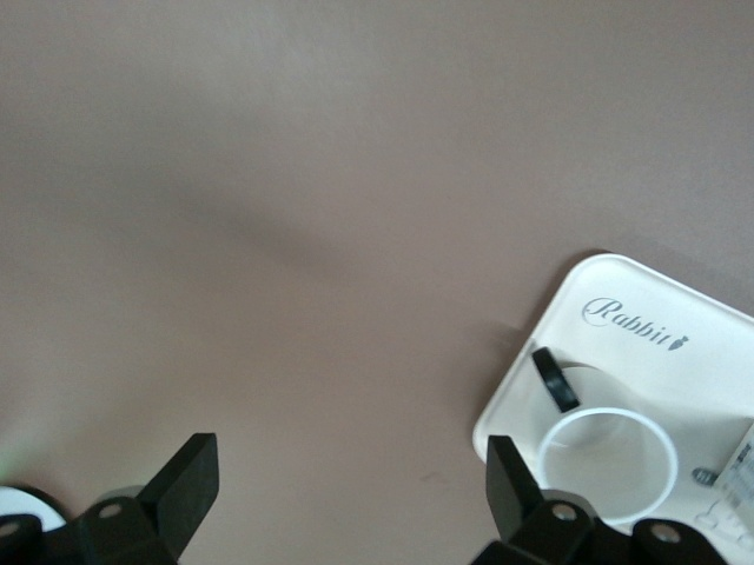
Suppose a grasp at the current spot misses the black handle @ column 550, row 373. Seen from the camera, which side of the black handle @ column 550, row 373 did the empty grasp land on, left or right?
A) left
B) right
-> A
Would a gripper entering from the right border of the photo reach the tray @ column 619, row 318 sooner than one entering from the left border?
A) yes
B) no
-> A
